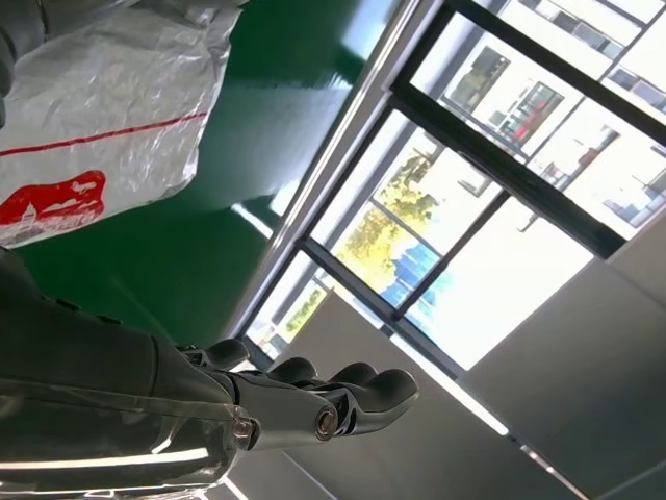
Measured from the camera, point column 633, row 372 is 1887 mm away.
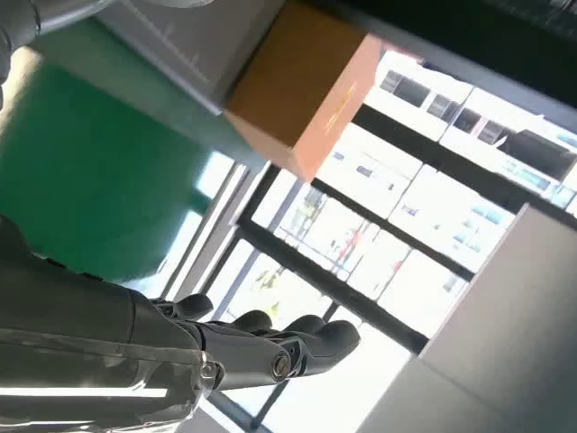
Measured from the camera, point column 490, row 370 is 1929 mm away.
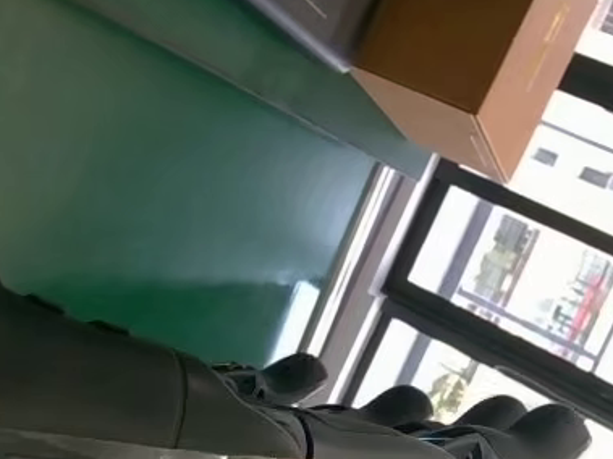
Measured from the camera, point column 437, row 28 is 458 mm away.
